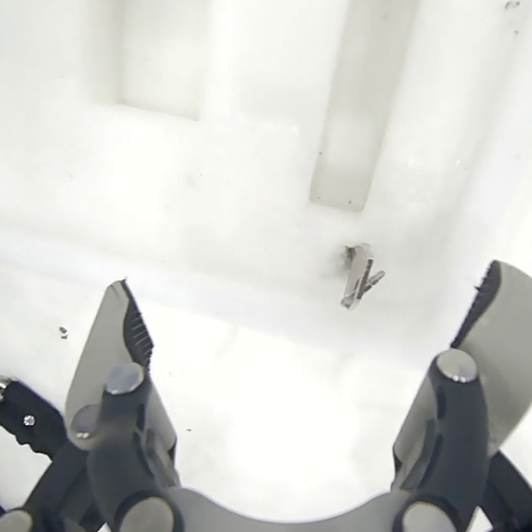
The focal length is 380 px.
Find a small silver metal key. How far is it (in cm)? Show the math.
Position in the image: (361, 276)
Edge pixels: (361, 298), (366, 243)
Span in the image = √((366 − 361)² + (298 − 243)²) = 55 px
Actual span ≈ 2.3 cm
Distance = focal length × actual span / span in the image = 380 × 2.3 / 55 = 15.9 cm
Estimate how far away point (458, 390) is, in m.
0.078
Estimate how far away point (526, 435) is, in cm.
22.1
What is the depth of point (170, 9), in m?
0.138
